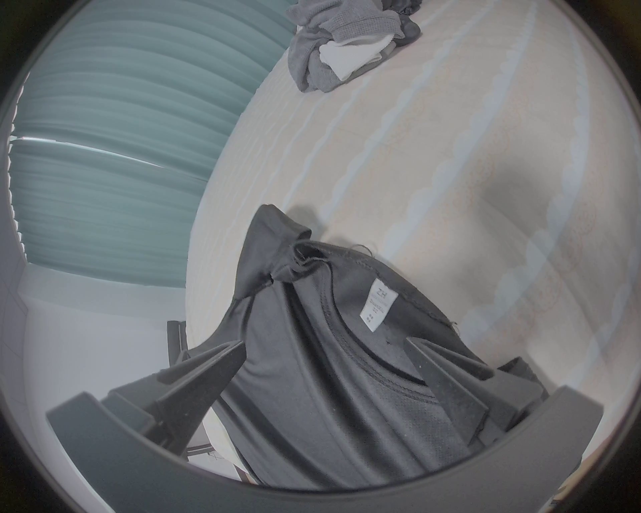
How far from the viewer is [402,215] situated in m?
0.12

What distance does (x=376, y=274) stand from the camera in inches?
4.72

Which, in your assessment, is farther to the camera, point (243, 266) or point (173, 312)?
point (173, 312)

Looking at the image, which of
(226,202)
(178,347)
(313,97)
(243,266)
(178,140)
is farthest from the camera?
(178,347)

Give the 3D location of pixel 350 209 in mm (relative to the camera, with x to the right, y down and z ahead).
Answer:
(27, -41, 147)

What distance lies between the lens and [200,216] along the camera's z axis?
870mm

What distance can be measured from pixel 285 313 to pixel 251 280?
62 millimetres

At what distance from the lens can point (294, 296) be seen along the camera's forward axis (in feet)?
0.57

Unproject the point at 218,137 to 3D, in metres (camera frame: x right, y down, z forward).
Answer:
(-0.774, -0.908, 1.034)

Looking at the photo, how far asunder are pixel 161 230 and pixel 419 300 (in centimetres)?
208.4

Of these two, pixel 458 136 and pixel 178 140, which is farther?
pixel 178 140

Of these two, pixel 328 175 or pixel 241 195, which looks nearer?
pixel 328 175

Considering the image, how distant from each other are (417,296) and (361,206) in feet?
0.27

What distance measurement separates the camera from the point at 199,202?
53.41 inches

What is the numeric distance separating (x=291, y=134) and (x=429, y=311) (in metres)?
0.31

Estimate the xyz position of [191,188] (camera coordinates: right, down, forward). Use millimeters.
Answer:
(-1114, -592, 1221)

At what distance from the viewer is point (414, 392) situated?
0.09 m

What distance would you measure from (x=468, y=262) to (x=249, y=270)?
20.1 centimetres

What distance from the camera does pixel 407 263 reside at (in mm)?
109

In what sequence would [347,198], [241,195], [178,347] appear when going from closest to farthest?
[347,198] < [241,195] < [178,347]

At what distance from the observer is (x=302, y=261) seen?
14.5 cm

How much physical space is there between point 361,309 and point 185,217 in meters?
1.88

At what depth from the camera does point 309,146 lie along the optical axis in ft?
0.68
